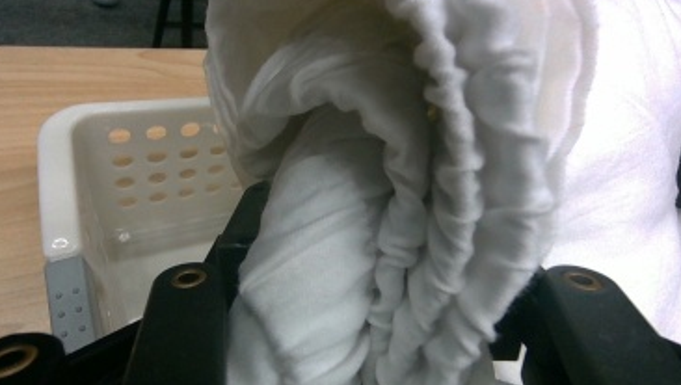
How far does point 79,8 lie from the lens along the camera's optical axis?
1.216 meters

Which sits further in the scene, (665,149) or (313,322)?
(665,149)

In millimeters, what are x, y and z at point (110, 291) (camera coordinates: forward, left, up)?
(176, 103, -44)

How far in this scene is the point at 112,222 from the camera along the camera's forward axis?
8.12 inches

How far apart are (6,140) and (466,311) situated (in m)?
0.270

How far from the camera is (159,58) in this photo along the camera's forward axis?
1.012 ft

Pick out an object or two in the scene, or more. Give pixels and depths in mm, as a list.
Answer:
- cloth (395, 207): 71 mm

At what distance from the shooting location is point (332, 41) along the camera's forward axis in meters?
0.069

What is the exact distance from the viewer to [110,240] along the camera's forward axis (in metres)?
0.209

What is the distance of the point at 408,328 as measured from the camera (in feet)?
0.245

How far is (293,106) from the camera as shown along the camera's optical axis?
7.3cm

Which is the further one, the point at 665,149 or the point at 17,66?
the point at 17,66

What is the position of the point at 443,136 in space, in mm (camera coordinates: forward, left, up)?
(64, -16, 9)

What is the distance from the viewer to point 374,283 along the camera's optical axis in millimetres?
76

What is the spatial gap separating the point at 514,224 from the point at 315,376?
0.043m

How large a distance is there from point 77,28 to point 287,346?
1.431 meters

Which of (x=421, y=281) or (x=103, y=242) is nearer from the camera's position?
(x=421, y=281)

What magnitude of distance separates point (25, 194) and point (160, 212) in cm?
7.3
